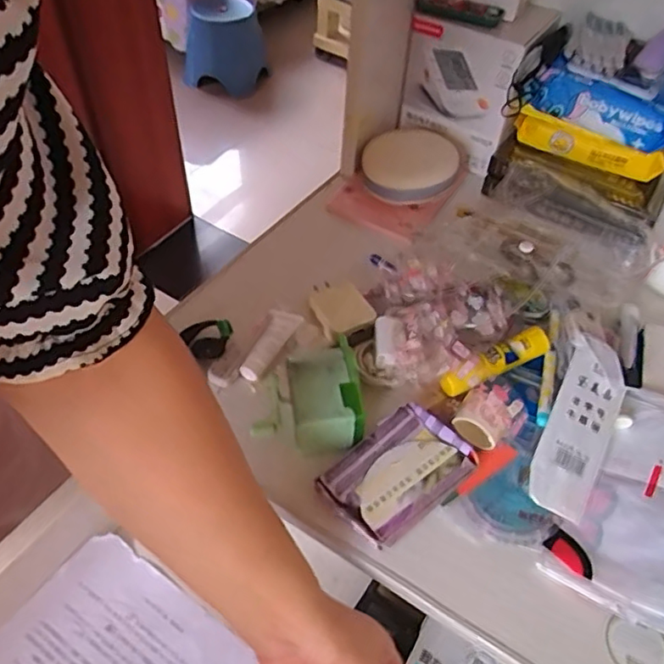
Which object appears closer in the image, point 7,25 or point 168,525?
point 7,25

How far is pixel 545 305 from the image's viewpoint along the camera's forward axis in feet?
1.779

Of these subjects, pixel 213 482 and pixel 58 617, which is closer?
pixel 213 482

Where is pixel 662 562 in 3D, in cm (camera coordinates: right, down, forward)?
(21.8, 15.2, 37.4)

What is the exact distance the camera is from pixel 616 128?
1.922ft

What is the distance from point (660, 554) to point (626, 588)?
0.112ft

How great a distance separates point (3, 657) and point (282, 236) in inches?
18.83

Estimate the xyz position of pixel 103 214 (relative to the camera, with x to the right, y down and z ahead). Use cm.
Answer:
(-9.8, -5.0, 25.5)

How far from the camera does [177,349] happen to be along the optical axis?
1.060ft

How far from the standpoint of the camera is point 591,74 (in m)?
0.583

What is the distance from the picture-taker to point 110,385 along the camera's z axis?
0.977 feet

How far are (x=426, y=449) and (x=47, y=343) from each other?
272 mm

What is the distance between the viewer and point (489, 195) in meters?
0.672

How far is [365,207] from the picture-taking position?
0.662 meters

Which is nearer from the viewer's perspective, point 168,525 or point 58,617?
point 168,525

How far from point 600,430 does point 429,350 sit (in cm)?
14.4

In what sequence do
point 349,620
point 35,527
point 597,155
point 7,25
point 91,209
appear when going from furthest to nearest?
point 597,155, point 35,527, point 349,620, point 91,209, point 7,25

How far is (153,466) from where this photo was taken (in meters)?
0.316

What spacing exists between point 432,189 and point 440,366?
0.247 m

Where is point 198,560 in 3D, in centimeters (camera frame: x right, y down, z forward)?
(-7.6, 13.2, 33.9)

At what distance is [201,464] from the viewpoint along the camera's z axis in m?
0.324

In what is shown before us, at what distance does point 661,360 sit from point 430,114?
1.260ft

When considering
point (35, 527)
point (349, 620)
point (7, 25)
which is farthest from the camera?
point (35, 527)
